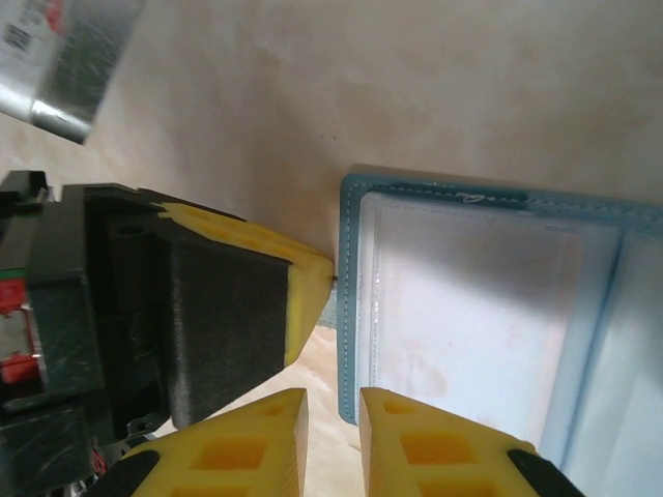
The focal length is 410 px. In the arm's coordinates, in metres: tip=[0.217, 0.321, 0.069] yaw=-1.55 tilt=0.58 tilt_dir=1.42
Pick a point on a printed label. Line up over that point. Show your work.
Printed label: pixel (23, 44)
Going straight down, the gripper lands at: (414, 319)
Offset right in the image: about -0.045 m
Offset up in the image: about 0.075 m
Image right, in the arm's axes = (cos(yaw), sin(yaw)) = (cos(-1.55), sin(-1.55)) = (0.021, -1.000)
Image up, in the arm's axes = (-sin(yaw), cos(yaw)) = (1.000, 0.021)
Move = offset right * image right + offset up * image up = -0.045 * (0.021, -1.000) + 0.075 * (1.000, 0.021) = (0.074, 0.047) m
Goal = tip + move = (0.217, 0.321) + (0.074, 0.047) = (0.291, 0.368) m
Distance to move = sqrt(0.074^2 + 0.047^2) = 0.088 m
Already lined up (within 0.02 m)? 0.088 >= 0.02, so no
